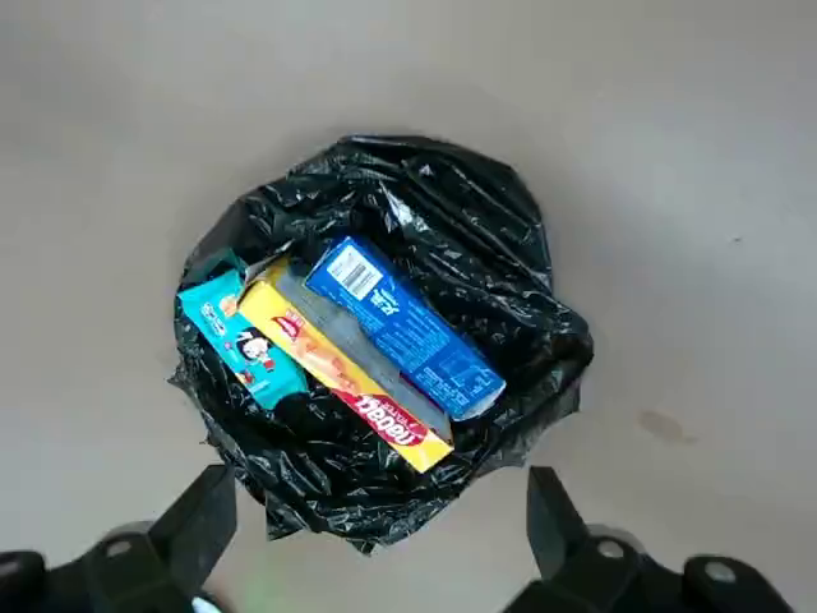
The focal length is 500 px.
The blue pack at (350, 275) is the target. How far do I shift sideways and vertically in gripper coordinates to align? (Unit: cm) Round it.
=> In the tool frame, pointing the fingers straight at the blue pack at (350, 275) calls for a shift of 4 cm left and 5 cm up.
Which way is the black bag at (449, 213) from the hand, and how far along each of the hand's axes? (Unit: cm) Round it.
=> Go 3 cm right, 10 cm up and 23 cm forward.
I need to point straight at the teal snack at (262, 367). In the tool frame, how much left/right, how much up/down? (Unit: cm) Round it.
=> To line the gripper up with the teal snack at (262, 367) in its own frame, it should move 13 cm left and 3 cm down.
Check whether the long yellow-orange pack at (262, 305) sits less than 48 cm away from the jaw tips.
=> yes
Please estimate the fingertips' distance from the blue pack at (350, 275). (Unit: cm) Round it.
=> Approximately 23 cm.
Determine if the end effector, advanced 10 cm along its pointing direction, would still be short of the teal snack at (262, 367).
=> yes
